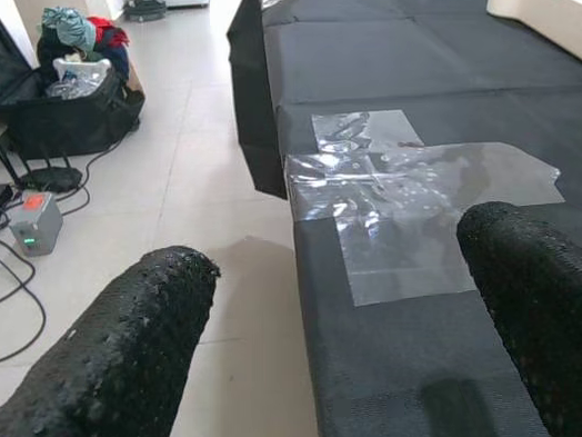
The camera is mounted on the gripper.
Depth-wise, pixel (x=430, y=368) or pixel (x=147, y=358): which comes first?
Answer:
pixel (x=147, y=358)
